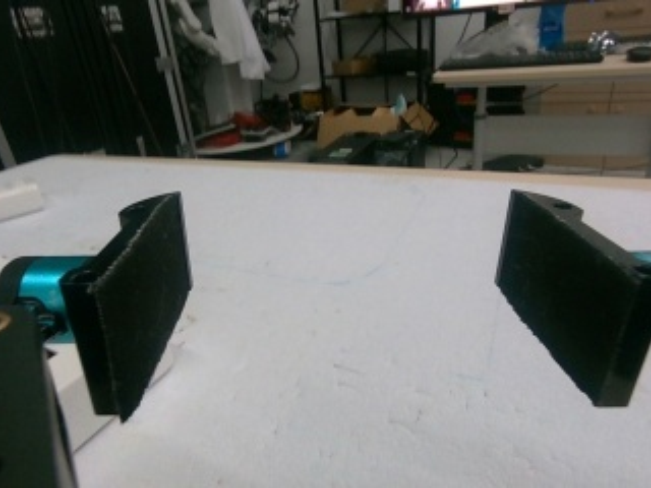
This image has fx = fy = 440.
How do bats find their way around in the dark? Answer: Many bats make high-pitched calls and listen for the echoes.
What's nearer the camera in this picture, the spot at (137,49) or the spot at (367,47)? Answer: spot at (137,49)
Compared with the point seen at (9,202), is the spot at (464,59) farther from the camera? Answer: Yes
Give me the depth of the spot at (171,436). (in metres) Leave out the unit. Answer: 0.18
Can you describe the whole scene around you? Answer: I'm looking across a white, slightly marked table surface between my two black fingers. Behind it are a cardboard box, metal shelving, and some white cloth hanging up. On the right is another desk with a black keyboard on it.
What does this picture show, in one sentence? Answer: It shows my two black gripper fingers over a mostly bare white tabletop, with a cluttered workroom behind it.
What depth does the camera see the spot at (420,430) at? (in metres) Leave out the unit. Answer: 0.17
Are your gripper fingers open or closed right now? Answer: My gripper fingers are open.
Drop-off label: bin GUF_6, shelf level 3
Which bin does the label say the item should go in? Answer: Bin GUF_6
